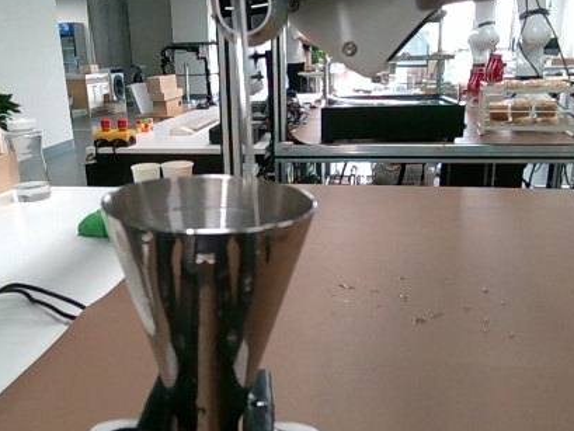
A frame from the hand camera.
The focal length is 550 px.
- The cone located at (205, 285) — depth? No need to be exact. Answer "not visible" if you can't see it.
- The estimated depth of the cone located at (205, 285) from the camera is 10 cm.
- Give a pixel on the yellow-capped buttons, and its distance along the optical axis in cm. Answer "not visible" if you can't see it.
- not visible
